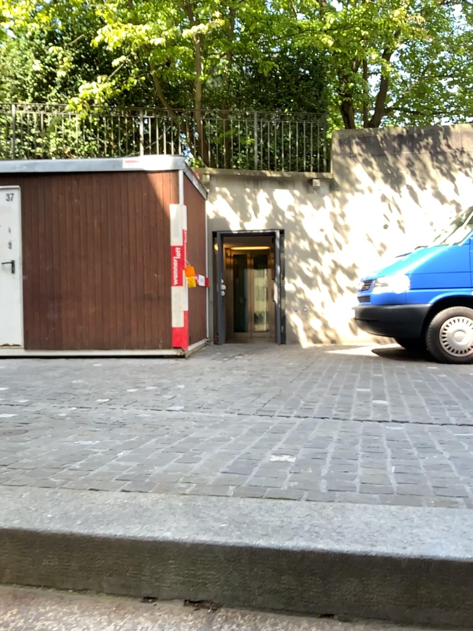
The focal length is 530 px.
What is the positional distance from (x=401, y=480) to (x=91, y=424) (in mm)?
1679

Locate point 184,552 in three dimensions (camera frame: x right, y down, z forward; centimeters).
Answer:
(-13, 58, 128)

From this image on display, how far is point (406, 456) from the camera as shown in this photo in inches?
79.7

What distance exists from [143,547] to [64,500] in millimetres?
372

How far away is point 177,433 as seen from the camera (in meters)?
2.49

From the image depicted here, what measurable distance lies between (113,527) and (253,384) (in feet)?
9.55

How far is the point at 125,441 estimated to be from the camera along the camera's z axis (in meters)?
2.33

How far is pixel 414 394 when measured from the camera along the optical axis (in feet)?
12.2

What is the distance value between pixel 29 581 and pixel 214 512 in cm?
51

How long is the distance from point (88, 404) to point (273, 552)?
2.40 m

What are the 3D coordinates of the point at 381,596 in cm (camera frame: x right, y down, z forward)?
(33, 64, 119)

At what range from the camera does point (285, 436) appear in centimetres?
244

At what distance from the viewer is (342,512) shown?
141 cm

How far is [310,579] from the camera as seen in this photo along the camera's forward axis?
1.23 metres

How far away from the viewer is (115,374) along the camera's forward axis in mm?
4883

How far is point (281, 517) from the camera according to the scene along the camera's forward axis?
54.4 inches

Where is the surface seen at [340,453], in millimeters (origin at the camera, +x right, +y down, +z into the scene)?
(405, 552, 2086)

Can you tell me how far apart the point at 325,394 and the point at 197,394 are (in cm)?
92
